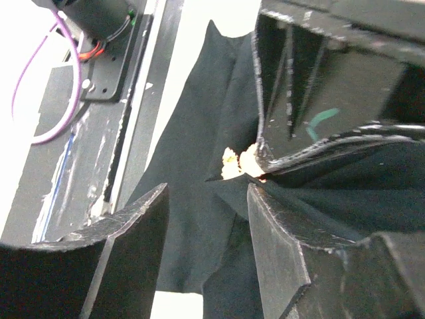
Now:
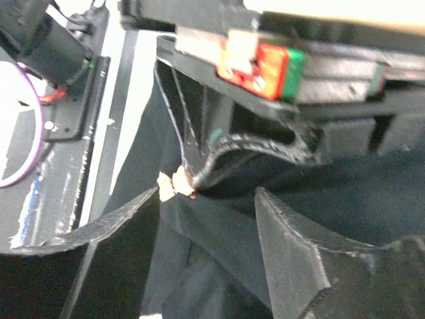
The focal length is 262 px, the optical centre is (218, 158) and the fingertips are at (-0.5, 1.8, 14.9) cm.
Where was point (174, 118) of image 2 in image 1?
[262, 90]
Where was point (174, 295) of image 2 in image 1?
[217, 278]
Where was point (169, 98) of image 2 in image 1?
[262, 65]
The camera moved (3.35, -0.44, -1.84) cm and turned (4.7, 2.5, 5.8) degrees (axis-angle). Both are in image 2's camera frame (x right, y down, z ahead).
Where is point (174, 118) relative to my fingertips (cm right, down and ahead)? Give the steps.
In image 1: (262, 90)
Lens distortion: small
Without the rotation = (262, 90) rotated by (-4.7, -2.5, -5.8) degrees = (244, 109)
Parallax in x = 244 - 174 = 70 px
Pixels from centre = 244 - 218 = 26 px
Depth = (focal length * move right - pixels from centre * move ahead) / parallax = (262 * 3.35 - 26 * (-1.84)) / 70 = (877.7 - (-47.84)) / 70 = 925.54 / 70 = 13.2 cm
Right of the camera = (x - centre x) * depth / focal length = (174 - 218) * 13.2 / 262 = -2.2 cm
Down from the camera = (y - centre y) * depth / focal length = (118 - 158) * 13.2 / 262 = -2.0 cm
Offset = (right, down, depth) - fingertips = (-2.2, -2.0, 13.2) - (-0.5, 1.8, 14.9) = (-1.7, -3.8, -1.7) cm
Between the fingers? no
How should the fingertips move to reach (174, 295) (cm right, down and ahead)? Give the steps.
In image 1: (217, 278)
Lens distortion: small
Without the rotation = (217, 278) rotated by (-4.7, -2.5, -5.8) degrees = (219, 305)
Parallax in x = 219 - 174 = 45 px
Pixels from centre = 219 - 218 = 1 px
Depth = (focal length * move right - pixels from centre * move ahead) / parallax = (262 * 3.35 - 1 * (-1.84)) / 45 = (877.7 - (-1.84)) / 45 = 879.54 / 45 = 19.5 cm
Right of the camera ~ -3.3 cm
Down from the camera ~ 10.3 cm
Offset = (right, down, depth) - fingertips = (-3.3, 10.3, 19.5) - (-0.5, 1.8, 14.9) = (-2.8, 8.5, 4.6) cm
Between the fingers? no
